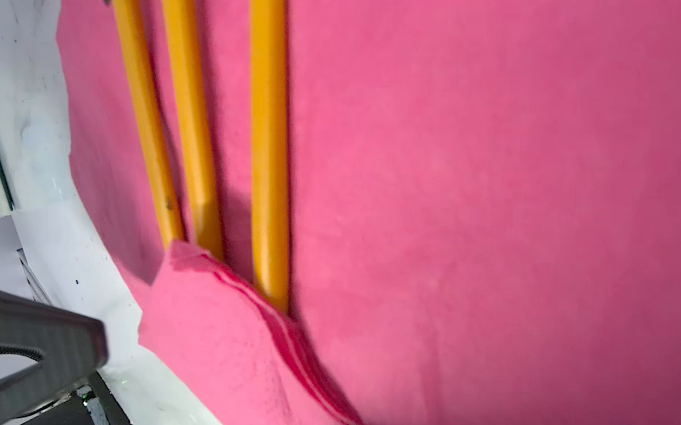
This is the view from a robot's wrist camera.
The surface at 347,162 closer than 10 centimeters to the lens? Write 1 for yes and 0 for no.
1
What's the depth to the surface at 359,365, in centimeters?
roughly 7.7 centimeters
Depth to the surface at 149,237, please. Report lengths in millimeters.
roughly 138 millimeters
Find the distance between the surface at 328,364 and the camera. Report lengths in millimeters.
roughly 83 millimeters
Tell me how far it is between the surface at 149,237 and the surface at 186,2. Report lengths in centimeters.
roughly 8.4 centimeters
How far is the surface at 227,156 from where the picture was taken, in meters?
roughly 0.091 meters
